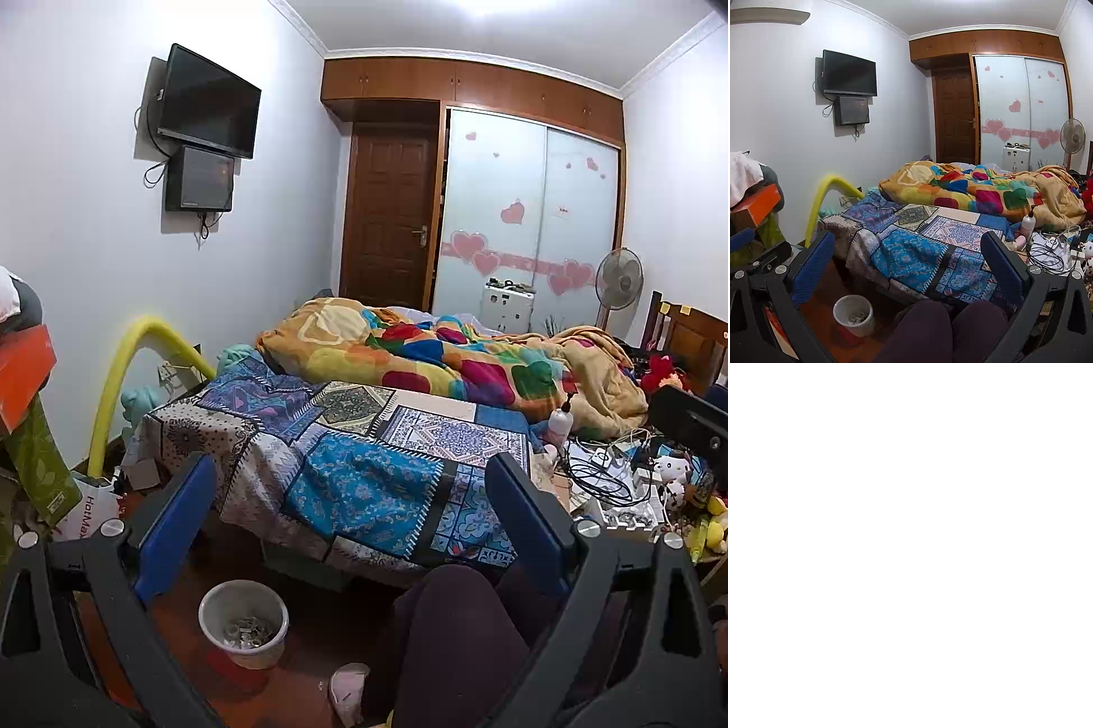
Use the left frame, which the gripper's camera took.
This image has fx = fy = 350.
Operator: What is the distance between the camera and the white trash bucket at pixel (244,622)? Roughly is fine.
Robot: From the viewpoint of this photo, the white trash bucket at pixel (244,622) is 0.62 metres away.
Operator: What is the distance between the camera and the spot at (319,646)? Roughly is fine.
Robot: From the viewpoint of this photo, the spot at (319,646) is 0.63 metres away.
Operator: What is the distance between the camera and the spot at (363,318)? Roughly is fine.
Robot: From the viewpoint of this photo, the spot at (363,318) is 1.27 metres away.
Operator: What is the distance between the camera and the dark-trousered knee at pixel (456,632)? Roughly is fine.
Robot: From the viewpoint of this photo, the dark-trousered knee at pixel (456,632) is 0.29 metres away.
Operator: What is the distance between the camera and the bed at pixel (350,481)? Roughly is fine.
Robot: From the viewpoint of this photo, the bed at pixel (350,481) is 0.62 metres away.
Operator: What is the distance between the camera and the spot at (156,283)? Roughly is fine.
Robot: From the viewpoint of this photo, the spot at (156,283) is 1.25 metres away.
